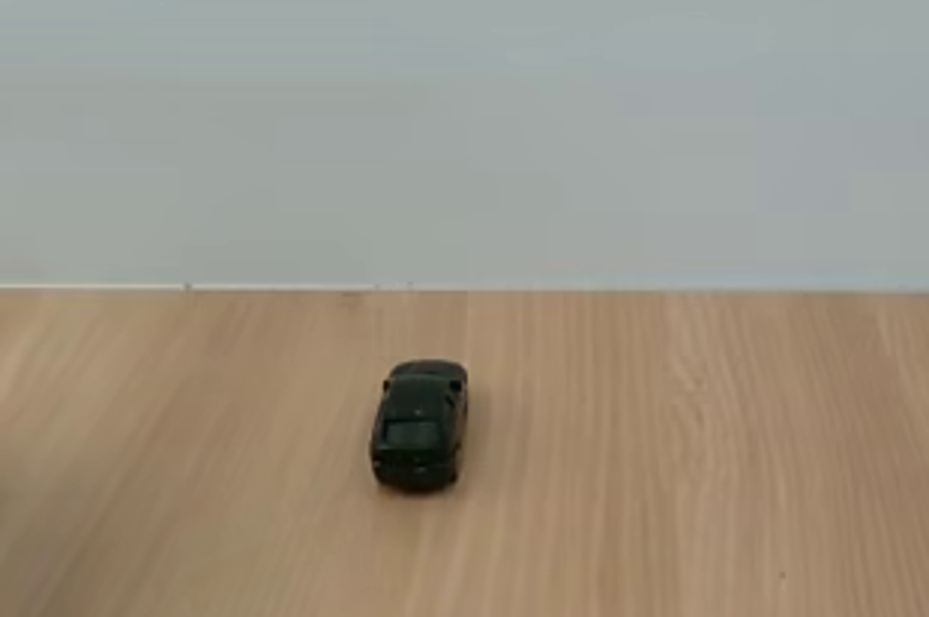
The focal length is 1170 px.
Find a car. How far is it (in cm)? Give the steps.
Position in the image: (421, 423)
Opposite edges: (376, 425), (465, 425)
Size in the image = 465 - 376 = 89 px
Physical size ≈ 2.8 cm
Depth = focal length * physical size / size in the image = 1170 * 2.8 / 89 = 36.8 cm
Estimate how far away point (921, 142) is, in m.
0.448
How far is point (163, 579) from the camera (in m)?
0.337
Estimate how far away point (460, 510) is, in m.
0.363
